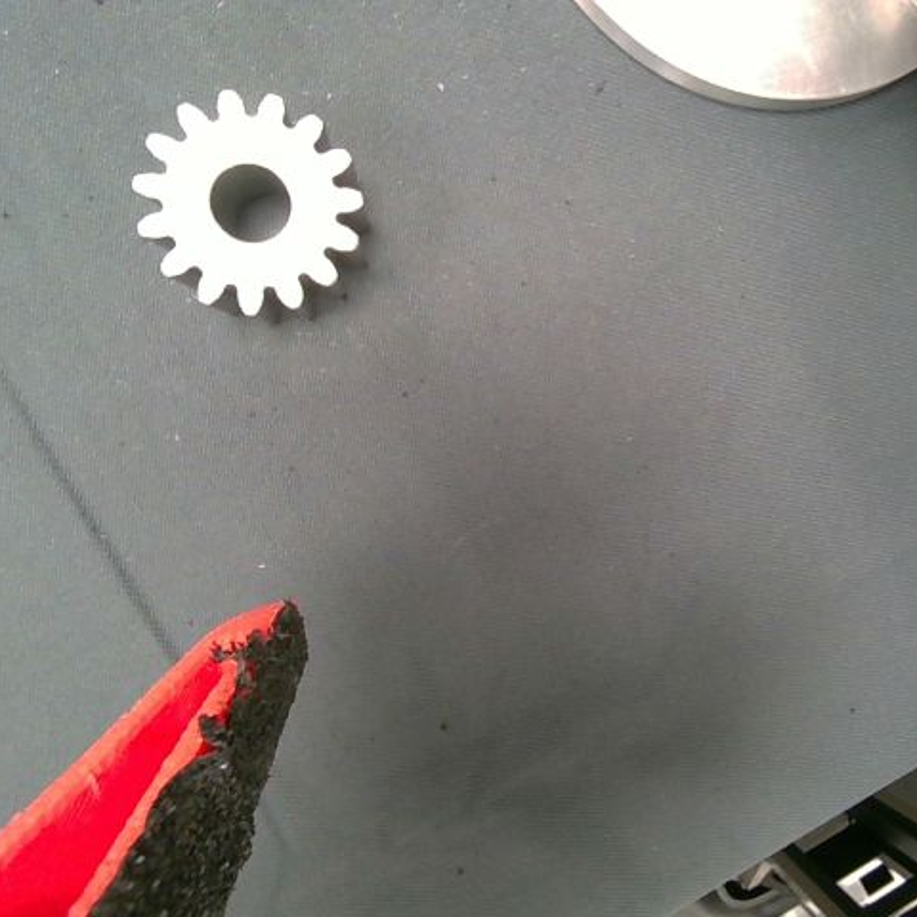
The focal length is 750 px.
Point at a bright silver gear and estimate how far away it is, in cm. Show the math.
Position in the image: (234, 142)
Endpoints: (234, 93), (262, 305)
Apparent size = √((262 - 234)² + (305 - 93)²) = 214 px
Real size ≈ 3.9 cm
Depth = focal length × real size / apparent size = 750 × 3.9 / 214 = 13.7 cm
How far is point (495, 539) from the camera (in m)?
0.181
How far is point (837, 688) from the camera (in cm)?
20.4
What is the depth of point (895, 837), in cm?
62.0
